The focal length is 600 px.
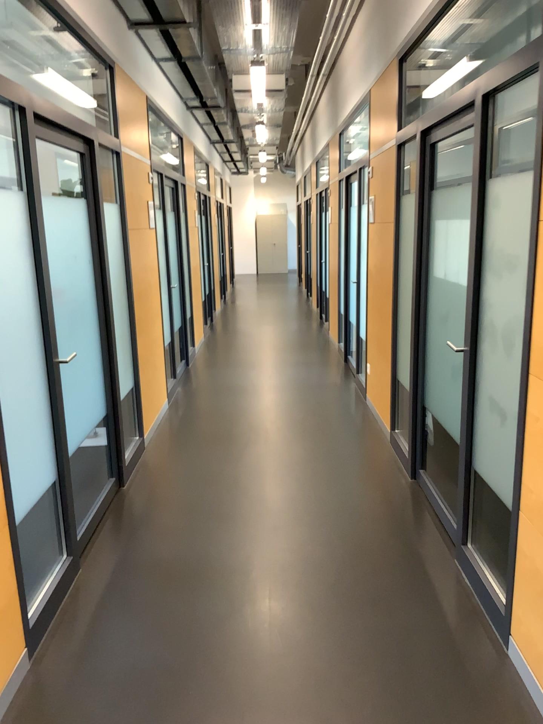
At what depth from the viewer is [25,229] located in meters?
2.31

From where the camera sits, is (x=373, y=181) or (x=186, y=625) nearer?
(x=186, y=625)

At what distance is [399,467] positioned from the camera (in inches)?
155

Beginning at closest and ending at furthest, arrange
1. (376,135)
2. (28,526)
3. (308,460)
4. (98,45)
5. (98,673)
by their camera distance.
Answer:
(98,673), (28,526), (98,45), (308,460), (376,135)

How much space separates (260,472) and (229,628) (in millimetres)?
1547

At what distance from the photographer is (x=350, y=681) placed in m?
2.12

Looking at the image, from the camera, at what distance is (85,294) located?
3.18 metres

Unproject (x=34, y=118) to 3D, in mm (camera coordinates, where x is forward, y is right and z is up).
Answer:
(2562, -1002, 997)

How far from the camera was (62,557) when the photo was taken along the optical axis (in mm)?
2701

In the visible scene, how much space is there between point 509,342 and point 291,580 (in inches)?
55.6

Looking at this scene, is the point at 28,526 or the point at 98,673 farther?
the point at 28,526

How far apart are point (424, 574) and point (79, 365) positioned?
1949 mm

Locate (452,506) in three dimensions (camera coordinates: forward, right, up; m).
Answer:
(3.00, 0.90, -0.76)

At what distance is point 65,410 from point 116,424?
96 centimetres

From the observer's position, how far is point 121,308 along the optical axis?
388cm

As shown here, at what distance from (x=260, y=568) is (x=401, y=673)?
86 centimetres

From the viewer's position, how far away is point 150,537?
3139mm

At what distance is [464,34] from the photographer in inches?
161

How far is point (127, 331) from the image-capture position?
3.97 metres

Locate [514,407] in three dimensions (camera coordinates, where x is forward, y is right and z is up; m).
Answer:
(2.22, 0.90, -0.20)

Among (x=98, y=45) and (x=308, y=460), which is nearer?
(x=98, y=45)

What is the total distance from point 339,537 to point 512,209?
1.79m

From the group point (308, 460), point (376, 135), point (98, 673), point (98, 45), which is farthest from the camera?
point (376, 135)
